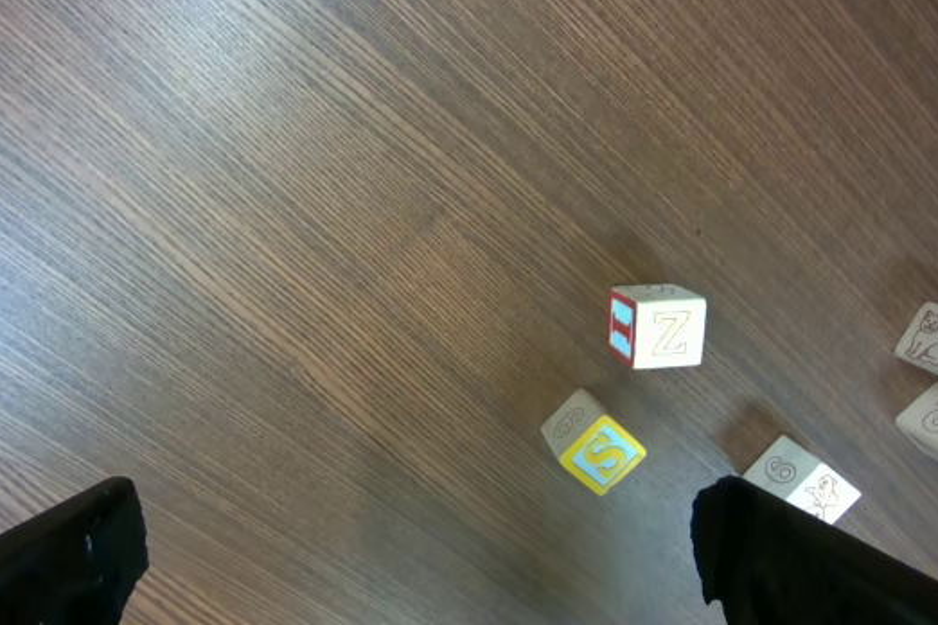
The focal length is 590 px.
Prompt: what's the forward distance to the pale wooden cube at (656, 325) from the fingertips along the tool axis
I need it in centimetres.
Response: 14.3 centimeters.

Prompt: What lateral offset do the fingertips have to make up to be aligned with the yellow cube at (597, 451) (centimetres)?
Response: 7.4 centimeters right.

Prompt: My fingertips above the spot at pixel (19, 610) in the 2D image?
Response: Yes.

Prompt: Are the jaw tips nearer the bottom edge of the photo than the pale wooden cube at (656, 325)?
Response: Yes.

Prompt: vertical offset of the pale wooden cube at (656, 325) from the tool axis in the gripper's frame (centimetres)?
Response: 4.3 centimeters down.

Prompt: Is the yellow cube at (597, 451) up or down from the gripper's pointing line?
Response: Down.

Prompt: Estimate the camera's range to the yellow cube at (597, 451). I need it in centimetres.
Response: 25.3 centimeters.

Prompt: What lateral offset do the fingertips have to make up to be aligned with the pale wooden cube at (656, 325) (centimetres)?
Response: 9.5 centimeters right.

